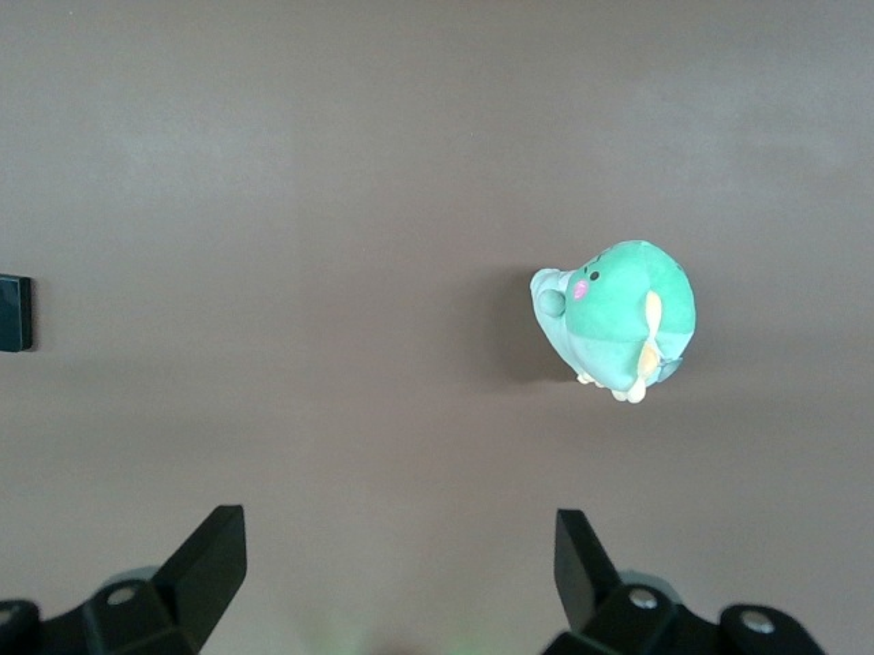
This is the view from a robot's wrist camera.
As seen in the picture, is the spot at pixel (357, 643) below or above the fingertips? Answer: In the picture, the spot at pixel (357, 643) is below the fingertips.
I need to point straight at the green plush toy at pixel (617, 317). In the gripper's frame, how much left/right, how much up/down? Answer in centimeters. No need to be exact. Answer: Go 15 cm right and 4 cm up.
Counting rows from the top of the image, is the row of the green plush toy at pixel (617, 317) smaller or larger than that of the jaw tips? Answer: The row number is smaller for the green plush toy at pixel (617, 317).
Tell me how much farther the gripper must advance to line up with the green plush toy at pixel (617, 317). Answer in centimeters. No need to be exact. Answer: 25 cm.
